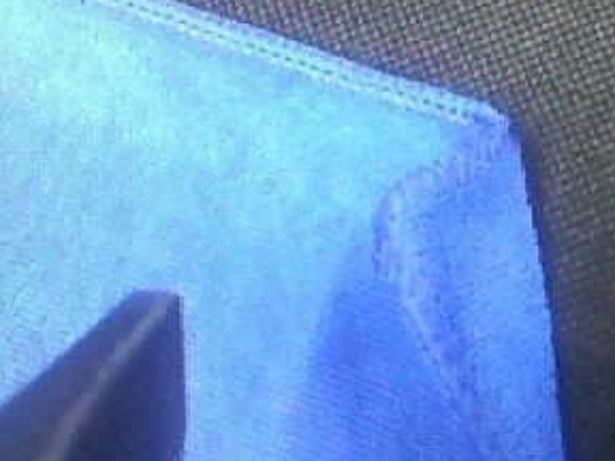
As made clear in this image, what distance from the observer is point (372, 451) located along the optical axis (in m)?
0.151

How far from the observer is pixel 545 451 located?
0.488ft

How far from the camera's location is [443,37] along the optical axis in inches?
6.35

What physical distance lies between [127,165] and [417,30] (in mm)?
49

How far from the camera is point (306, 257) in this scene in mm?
158

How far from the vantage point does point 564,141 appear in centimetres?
15.6

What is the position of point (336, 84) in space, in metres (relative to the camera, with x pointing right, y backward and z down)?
(0.004, -0.163, -0.022)

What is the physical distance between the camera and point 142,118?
6.54 inches

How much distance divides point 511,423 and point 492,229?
0.089 ft

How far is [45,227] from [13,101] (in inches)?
0.84

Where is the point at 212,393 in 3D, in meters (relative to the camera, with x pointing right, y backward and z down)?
(-0.013, -0.154, 0.022)

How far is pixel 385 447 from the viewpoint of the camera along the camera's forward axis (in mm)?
151

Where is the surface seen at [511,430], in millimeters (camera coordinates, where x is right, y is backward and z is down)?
(28, -150, 27)

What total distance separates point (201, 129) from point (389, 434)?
5.3cm

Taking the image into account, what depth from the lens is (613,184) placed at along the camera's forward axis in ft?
0.506

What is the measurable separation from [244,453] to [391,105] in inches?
2.12

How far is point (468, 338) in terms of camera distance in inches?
6.02
